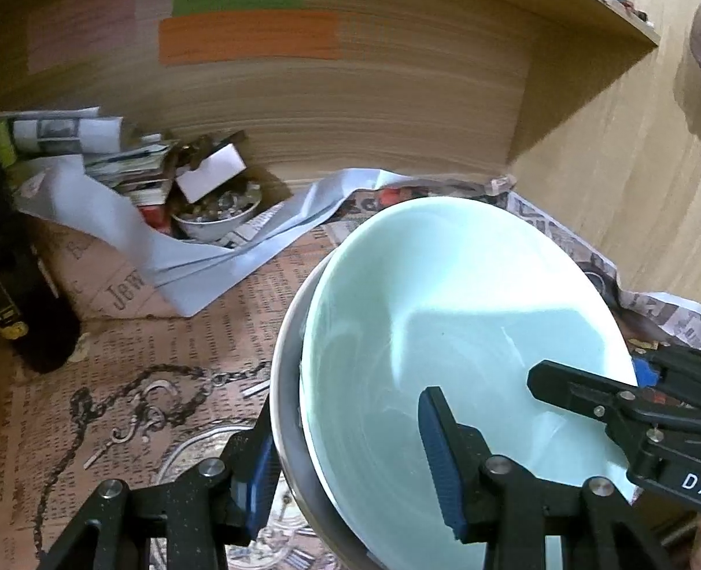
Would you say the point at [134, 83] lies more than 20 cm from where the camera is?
yes
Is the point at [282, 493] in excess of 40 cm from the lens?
no
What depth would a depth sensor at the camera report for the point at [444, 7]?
Estimated at 35.4 cm.
